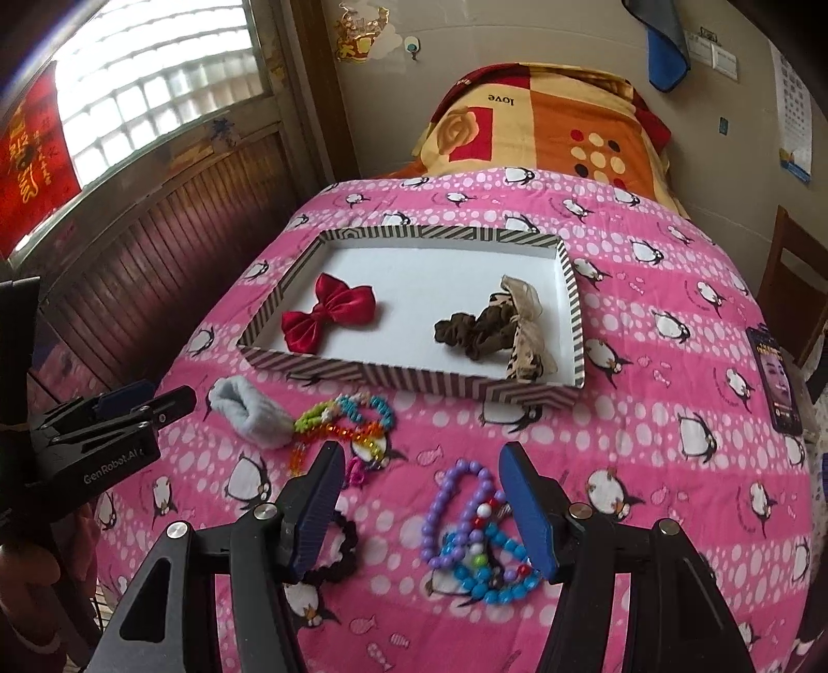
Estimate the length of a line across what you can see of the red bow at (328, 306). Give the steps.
Real size: about 10.5 cm
Endpoints: (283, 332), (367, 285)
Size in pixels = sqrt((367 - 283)^2 + (332 - 285)^2) = 96 px
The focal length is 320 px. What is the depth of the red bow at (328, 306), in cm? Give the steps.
Distance from the camera = focal length * real size / size in pixels = 320 * 10.5 / 96 = 35.0 cm
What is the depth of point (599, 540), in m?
0.061
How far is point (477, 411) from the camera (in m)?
0.256
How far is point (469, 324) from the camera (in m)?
0.284
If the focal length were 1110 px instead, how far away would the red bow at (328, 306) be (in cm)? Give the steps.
Distance from the camera = focal length * real size / size in pixels = 1110 * 10.5 / 96 = 121.4 cm
